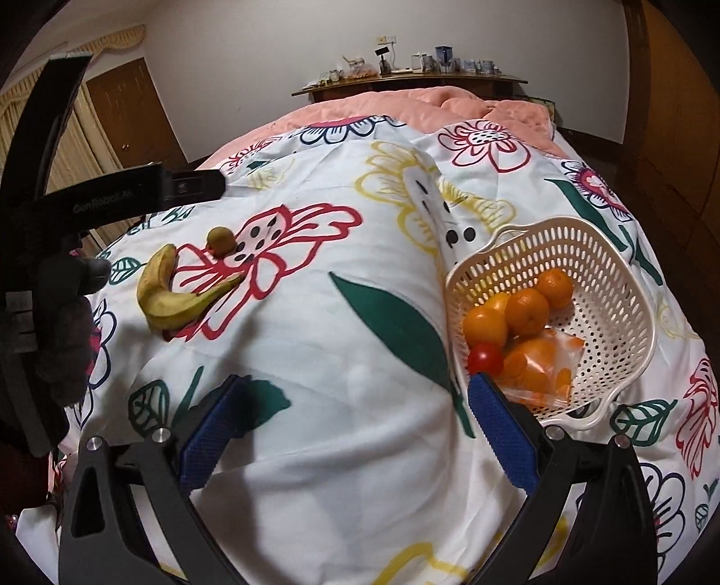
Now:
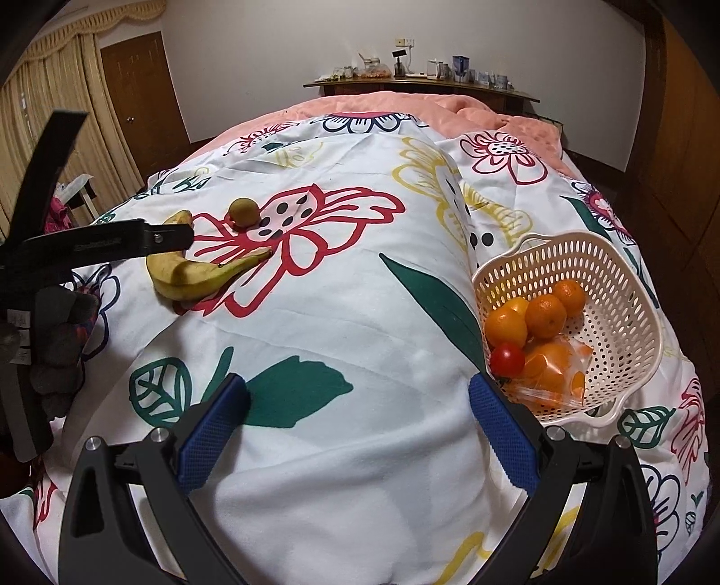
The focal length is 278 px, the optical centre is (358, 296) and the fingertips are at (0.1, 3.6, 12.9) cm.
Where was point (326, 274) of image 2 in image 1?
[280, 296]
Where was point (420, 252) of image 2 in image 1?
[371, 265]
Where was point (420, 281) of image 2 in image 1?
[367, 296]
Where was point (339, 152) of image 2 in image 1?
[307, 168]
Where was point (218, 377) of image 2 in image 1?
[190, 393]
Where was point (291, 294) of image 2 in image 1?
[250, 317]
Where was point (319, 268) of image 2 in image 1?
[275, 291]
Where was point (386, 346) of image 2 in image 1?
[326, 364]
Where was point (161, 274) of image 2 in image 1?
[148, 307]
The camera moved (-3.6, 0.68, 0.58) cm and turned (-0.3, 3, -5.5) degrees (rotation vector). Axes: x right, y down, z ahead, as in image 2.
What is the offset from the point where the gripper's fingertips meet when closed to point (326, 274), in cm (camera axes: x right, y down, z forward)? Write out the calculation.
Same point in image 1: (280, 296)
Lens distortion: small
With the camera's turn undone = (280, 296) rotated by (0.3, -3, 5.5) degrees = (265, 286)
Shift in x = 265 - 326 = -61 px
Pixels from centre = 265 - 358 = -93 px
Depth = (focal length * move right - pixels from centre * move ahead) / shift = (278 * (-3.6) - (-93) * 0.58) / (-61) = (-1000.8 - (-53.94)) / (-61) = -946.86 / (-61) = 15.5 cm
Right of the camera = (x - centre x) * depth / focal length = (326 - 358) * 15.5 / 278 = -1.8 cm
Down from the camera = (y - centre y) * depth / focal length = (274 - 296) * 15.5 / 278 = -1.2 cm
From the fingertips = (right, down, depth) - fingertips = (-1.8, -1.2, 15.5) - (0.1, 3.6, 12.9) = (-1.9, -4.8, 2.6) cm
Between the fingers? no
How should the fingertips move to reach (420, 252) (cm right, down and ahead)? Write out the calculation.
Same point in image 1: (371, 265)
Lens distortion: small
With the camera's turn undone = (371, 265) rotated by (0.3, -3, 5.5) degrees = (359, 264)
Shift in x = 359 - 420 = -61 px
Pixels from centre = 359 - 358 = 1 px
Depth = (focal length * move right - pixels from centre * move ahead) / shift = (278 * (-3.6) - 1 * 0.58) / (-61) = (-1000.8 - 0.58) / (-61) = -1001.38 / (-61) = 16.4 cm
Right of the camera ≈ 3.8 cm
Down from the camera ≈ -2.7 cm
From the fingertips = (right, down, depth) - fingertips = (3.8, -2.7, 16.4) - (0.1, 3.6, 12.9) = (3.7, -6.3, 3.5) cm
Between the fingers? no
